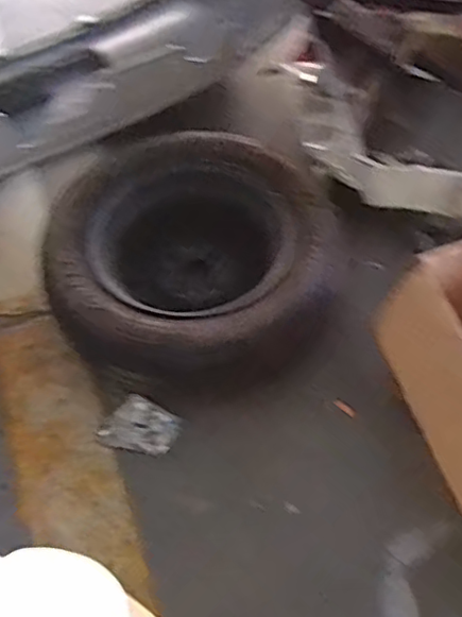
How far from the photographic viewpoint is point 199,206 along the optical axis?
1238 millimetres

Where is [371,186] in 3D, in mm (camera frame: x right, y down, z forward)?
(210, -182, 990)

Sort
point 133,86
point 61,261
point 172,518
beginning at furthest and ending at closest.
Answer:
point 133,86 → point 61,261 → point 172,518

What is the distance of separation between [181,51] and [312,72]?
27.3 cm

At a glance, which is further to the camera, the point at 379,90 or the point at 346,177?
the point at 379,90

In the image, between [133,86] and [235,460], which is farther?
[133,86]

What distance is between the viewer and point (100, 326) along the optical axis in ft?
3.438

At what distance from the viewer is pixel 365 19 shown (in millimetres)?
1206

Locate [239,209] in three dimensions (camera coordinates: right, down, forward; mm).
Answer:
(16, -185, 1242)

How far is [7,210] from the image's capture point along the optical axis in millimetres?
1418

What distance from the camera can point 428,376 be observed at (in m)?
0.836

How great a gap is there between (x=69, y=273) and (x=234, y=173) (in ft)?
1.196

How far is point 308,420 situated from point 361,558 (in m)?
0.227

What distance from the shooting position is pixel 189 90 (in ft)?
4.565

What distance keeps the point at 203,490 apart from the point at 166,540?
93 millimetres

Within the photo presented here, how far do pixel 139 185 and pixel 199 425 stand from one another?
463 millimetres

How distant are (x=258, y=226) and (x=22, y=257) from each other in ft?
1.813

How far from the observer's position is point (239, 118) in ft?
4.706

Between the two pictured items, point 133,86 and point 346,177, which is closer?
point 346,177

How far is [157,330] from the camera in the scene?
103.0cm

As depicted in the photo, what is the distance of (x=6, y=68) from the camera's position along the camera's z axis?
1.623 m

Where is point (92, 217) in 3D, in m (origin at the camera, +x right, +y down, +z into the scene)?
(-0.252, -0.166, 1.209)

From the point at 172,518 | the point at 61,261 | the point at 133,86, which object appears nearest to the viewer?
the point at 172,518
